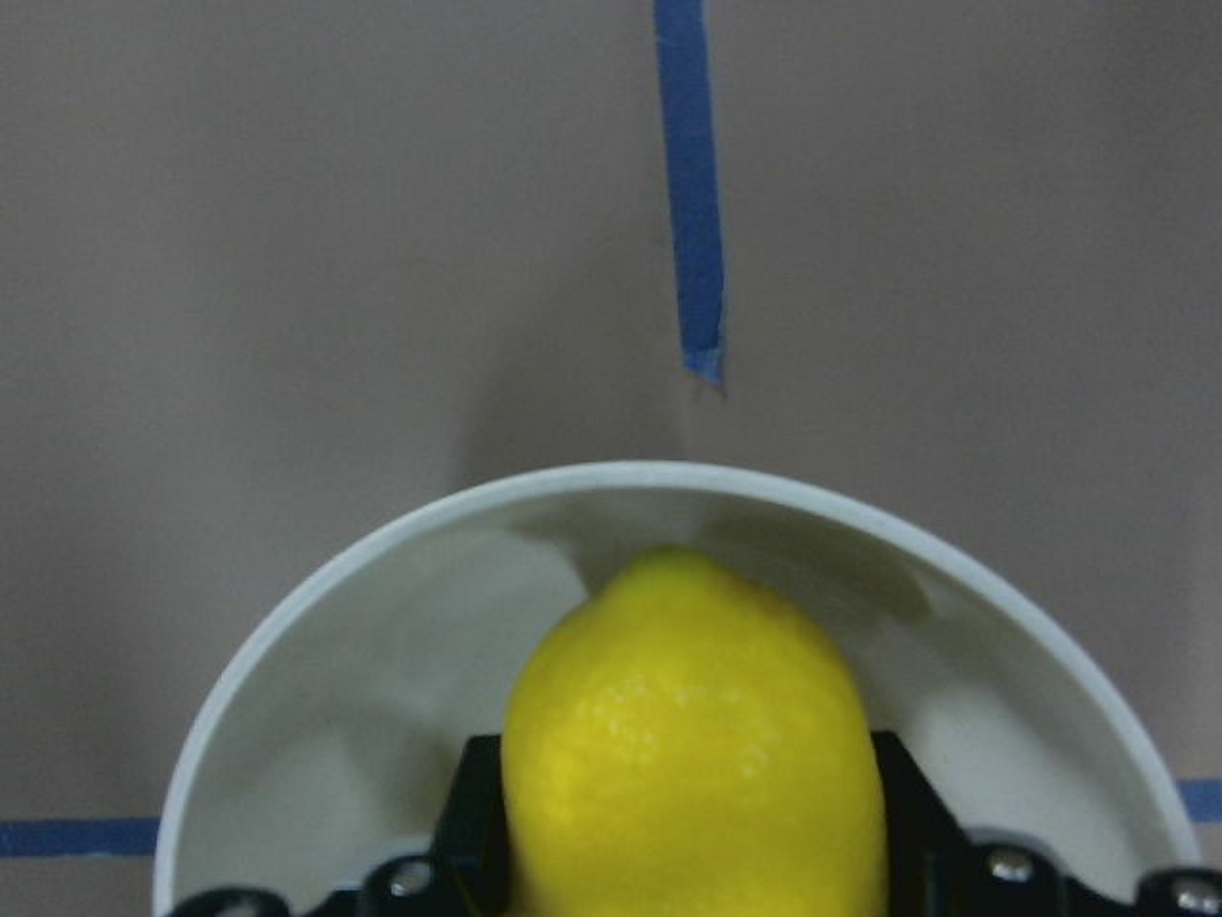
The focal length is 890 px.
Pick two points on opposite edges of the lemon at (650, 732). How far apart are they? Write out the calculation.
Actual span ≈ 5.7 cm
Opposite edges: (503, 732), (867, 732)
Apparent span = 867 - 503 = 364 px
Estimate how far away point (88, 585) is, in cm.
21.2
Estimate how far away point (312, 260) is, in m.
0.19
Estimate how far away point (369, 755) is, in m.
0.17
